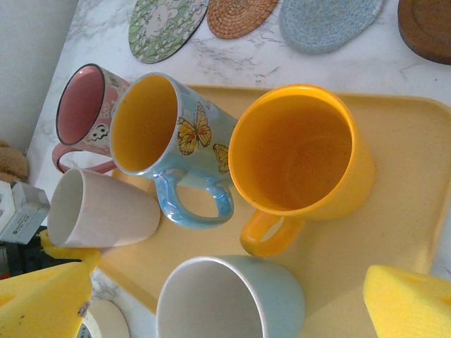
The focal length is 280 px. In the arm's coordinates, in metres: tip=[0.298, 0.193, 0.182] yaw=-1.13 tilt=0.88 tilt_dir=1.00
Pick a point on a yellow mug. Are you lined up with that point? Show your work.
Yellow mug: pixel (301, 165)
Spot straight below the gripper: (335, 262)
Offset right in the image ≈ -0.019 m
Offset up in the image ≈ 0.084 m
Image right, in the arm's axes = (cos(yaw), sin(yaw)) = (cos(-1.13), sin(-1.13)) = (0.427, -0.904)
Image up, in the arm's axes = (-sin(yaw), cos(yaw)) = (0.904, 0.427)
Move = offset right × image right + offset up × image up = -0.019 × (0.427, -0.904) + 0.084 × (0.904, 0.427) = (0.068, 0.053) m
New position = tip + move = (0.298, 0.193) + (0.068, 0.053) = (0.366, 0.246) m
Length of the move = √(0.068² + 0.053²) = 0.086 m
Lined up (within 0.02 m)? 0.086 ≥ 0.02, so no
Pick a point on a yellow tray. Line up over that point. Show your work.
Yellow tray: pixel (393, 232)
Spot straight below the gripper: (335, 262)
Offset right in the image ≈ 0.045 m
Offset up in the image ≈ 0.022 m
Image right, in the arm's axes = (cos(yaw), sin(yaw)) = (cos(-1.13), sin(-1.13)) = (0.427, -0.904)
Image up, in the arm's axes = (-sin(yaw), cos(yaw)) = (0.904, 0.427)
Move = offset right × image right + offset up × image up = 0.045 × (0.427, -0.904) + 0.022 × (0.904, 0.427) = (0.039, -0.031) m
New position = tip + move = (0.298, 0.193) + (0.039, -0.031) = (0.337, 0.162) m
Length of the move = √(0.039² + (-0.031)²) = 0.050 m
Lined up to begin with (within 0.02 m)? 0.050 ≥ 0.02, so no
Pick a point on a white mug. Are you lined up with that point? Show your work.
White mug: pixel (97, 210)
Spot straight below the gripper: (335, 262)
Offset right in the image ≈ -0.195 m
Offset up in the image ≈ 0.046 m
Image right, in the arm's axes = (cos(yaw), sin(yaw)) = (cos(-1.13), sin(-1.13)) = (0.427, -0.904)
Image up, in the arm's axes = (-sin(yaw), cos(yaw)) = (0.904, 0.427)
Move = offset right × image right + offset up × image up = -0.195 × (0.427, -0.904) + 0.046 × (0.904, 0.427) = (-0.042, 0.196) m
New position = tip + move = (0.298, 0.193) + (-0.042, 0.196) = (0.256, 0.389) m
Length of the move = √((-0.042)² + 0.196²) = 0.200 m
Lined up (within 0.02 m)? 0.200 ≥ 0.02, so no
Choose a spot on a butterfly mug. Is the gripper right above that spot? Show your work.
Butterfly mug: pixel (180, 124)
Spot straight below the gripper: (335, 262)
Offset right in the image ≈ -0.072 m
Offset up in the image ≈ 0.096 m
Image right, in the arm's axes = (cos(yaw), sin(yaw)) = (cos(-1.13), sin(-1.13)) = (0.427, -0.904)
Image up, in the arm's axes = (-sin(yaw), cos(yaw)) = (0.904, 0.427)
Move = offset right × image right + offset up × image up = -0.072 × (0.427, -0.904) + 0.096 × (0.904, 0.427) = (0.056, 0.106) m
New position = tip + move = (0.298, 0.193) + (0.056, 0.106) = (0.354, 0.299) m
Length of the move = √(0.056² + 0.106²) = 0.120 m
Lined up (within 0.02 m)? 0.120 ≥ 0.02, so no
